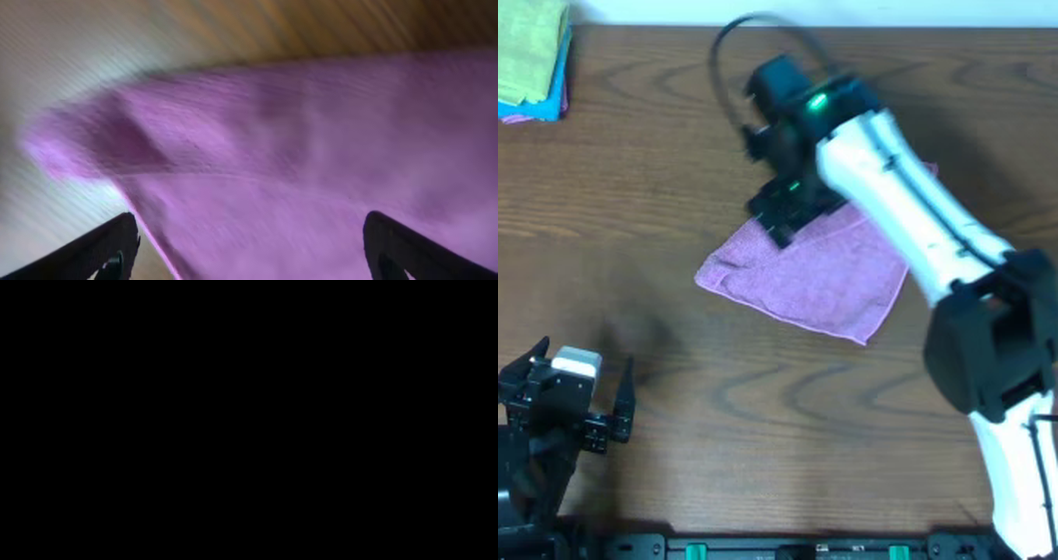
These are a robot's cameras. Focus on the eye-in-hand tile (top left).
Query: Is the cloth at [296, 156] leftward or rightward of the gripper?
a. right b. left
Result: a
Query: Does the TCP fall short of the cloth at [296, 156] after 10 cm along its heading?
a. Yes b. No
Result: b
